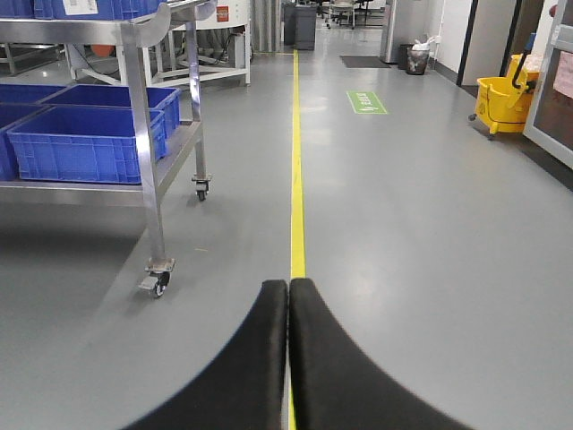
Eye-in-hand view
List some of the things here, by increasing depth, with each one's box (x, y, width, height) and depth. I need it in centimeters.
- metal rolling cart: [0, 0, 210, 297]; 119.4 cm
- blue plastic crate: [8, 107, 157, 77]; 142.2 cm
- blue plastic crate: [41, 85, 140, 54]; 178.5 cm
- blue plastic crate: [0, 84, 65, 20]; 192.7 cm
- yellow mop bucket: [468, 50, 67, 90]; 300.7 cm

